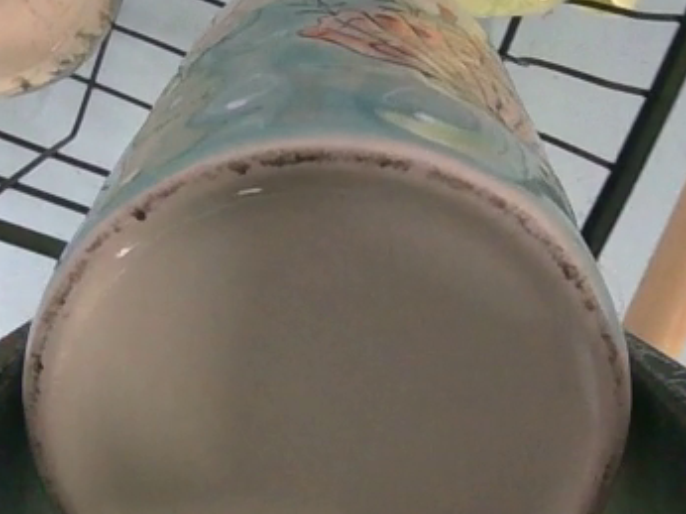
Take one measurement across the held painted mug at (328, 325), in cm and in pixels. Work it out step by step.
Real span: about 7.2 cm
Edge pixels: (40, 470), (568, 205)
Span in the image = sqrt((568 - 40)^2 + (470 - 205)^2) = 591 px
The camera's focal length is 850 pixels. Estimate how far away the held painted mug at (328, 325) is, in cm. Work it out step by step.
Distance from the camera = focal length * real span / span in the image = 850 * 7.2 / 591 = 10.4 cm
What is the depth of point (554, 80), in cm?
42.1
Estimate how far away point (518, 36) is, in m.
0.41
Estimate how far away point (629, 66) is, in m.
0.42
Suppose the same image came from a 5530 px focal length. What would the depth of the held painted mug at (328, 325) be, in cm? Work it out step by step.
Distance from the camera = focal length * real span / span in the image = 5530 * 7.2 / 591 = 67.4 cm
